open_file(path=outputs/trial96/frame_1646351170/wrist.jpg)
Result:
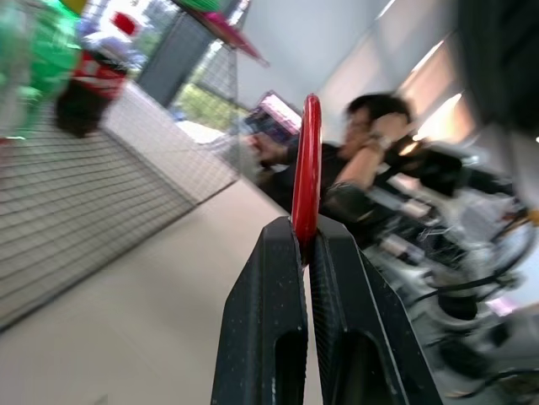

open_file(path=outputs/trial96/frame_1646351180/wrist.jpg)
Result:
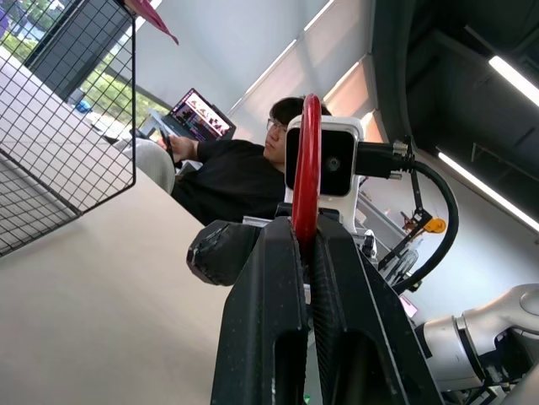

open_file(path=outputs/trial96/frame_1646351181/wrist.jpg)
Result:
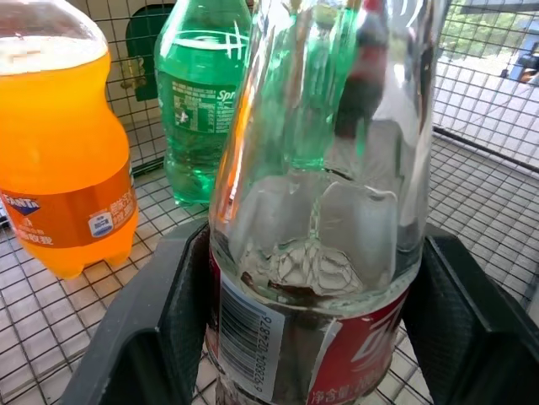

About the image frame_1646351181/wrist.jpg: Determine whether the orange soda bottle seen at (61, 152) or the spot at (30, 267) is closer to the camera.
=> orange soda bottle seen at (61, 152)
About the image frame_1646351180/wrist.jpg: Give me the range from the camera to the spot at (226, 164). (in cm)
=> 101.4
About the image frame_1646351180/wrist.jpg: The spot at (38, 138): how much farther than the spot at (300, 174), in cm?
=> 34.4
